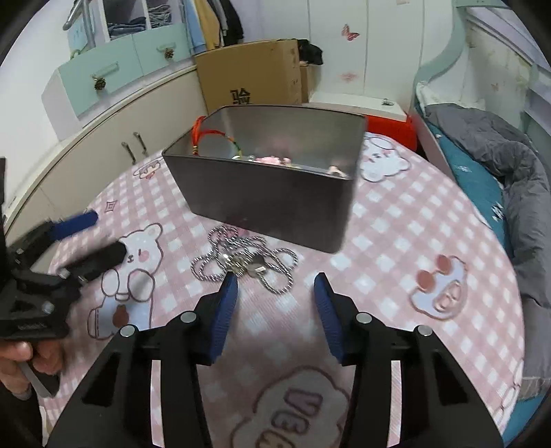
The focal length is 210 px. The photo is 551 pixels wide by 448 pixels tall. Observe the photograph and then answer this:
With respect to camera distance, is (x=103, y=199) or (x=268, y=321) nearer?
(x=268, y=321)

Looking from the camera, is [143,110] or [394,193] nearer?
[394,193]

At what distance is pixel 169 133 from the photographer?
809 mm

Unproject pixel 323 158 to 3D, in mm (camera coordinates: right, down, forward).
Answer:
(47, -64, 196)

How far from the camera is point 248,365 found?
4.19 inches

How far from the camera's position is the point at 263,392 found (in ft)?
0.31

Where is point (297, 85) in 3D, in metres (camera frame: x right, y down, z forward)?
(0.118, -0.740, 0.956)

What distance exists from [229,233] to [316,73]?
157.2 centimetres

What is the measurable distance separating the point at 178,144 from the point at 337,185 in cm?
13.3

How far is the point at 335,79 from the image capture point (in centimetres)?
123.3

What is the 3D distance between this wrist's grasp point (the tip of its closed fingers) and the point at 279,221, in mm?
42

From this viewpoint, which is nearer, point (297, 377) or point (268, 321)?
point (297, 377)

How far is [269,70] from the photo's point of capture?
0.74m

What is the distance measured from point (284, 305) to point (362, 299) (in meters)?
0.05

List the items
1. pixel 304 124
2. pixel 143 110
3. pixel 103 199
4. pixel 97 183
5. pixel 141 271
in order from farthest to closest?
pixel 143 110, pixel 97 183, pixel 103 199, pixel 304 124, pixel 141 271

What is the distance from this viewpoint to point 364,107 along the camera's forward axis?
110.1 cm

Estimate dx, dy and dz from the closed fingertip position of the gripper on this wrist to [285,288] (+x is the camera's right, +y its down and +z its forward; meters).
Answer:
(0.006, 0.006, 0.008)

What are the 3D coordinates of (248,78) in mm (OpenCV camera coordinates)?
(-121, -660, 797)

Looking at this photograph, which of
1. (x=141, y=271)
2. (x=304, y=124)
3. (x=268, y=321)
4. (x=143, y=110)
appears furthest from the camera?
(x=143, y=110)

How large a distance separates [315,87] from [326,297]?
1.65 m

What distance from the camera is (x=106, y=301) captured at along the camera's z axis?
137 millimetres

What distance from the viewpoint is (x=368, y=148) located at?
223mm

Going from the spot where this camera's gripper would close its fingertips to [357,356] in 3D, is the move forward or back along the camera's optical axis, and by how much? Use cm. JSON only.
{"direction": "back", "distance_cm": 6.8}

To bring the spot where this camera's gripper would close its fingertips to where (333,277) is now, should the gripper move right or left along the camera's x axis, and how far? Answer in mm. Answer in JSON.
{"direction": "right", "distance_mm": 39}

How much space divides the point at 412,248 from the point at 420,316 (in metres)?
0.06

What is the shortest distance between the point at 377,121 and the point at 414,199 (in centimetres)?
118.6

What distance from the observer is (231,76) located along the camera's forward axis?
2.623 ft
